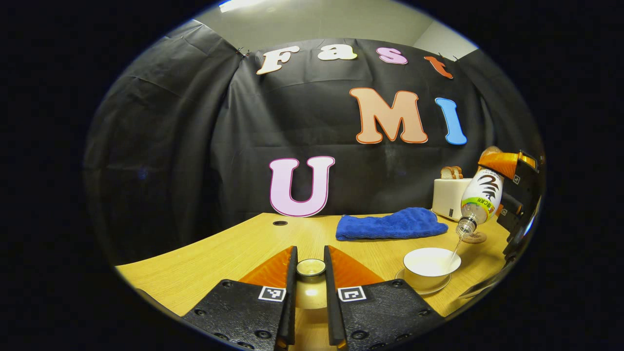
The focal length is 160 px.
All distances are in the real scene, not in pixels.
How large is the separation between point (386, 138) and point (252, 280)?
2.437 ft

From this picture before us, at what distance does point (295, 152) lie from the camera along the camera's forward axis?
73.6cm

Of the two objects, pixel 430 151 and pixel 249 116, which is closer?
pixel 430 151

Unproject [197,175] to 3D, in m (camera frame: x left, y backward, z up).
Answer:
(0.502, -0.546, 0.009)

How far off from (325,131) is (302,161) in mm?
195

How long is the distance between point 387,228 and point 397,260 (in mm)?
125

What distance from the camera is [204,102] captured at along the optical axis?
1.720 feet

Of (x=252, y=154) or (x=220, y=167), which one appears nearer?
(x=220, y=167)

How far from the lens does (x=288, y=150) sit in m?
0.738

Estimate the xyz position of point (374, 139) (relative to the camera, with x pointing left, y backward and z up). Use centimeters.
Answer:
(-27.9, -65.2, 19.6)

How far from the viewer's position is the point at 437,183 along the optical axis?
534mm

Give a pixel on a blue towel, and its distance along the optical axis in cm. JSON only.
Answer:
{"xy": [390, 224], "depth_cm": 39.5}

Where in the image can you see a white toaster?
(451, 197)

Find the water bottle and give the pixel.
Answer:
(482, 197)

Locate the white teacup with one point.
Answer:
(431, 265)

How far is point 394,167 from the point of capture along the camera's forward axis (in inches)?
25.65

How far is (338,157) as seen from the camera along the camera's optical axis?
2.287ft

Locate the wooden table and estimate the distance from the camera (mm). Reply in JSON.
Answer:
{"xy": [204, 263], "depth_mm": 214}

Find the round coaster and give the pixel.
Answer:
(474, 238)

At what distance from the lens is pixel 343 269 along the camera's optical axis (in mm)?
99

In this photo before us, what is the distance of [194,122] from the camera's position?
1.655 feet

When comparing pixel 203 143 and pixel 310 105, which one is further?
pixel 310 105

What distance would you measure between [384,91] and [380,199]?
624 mm
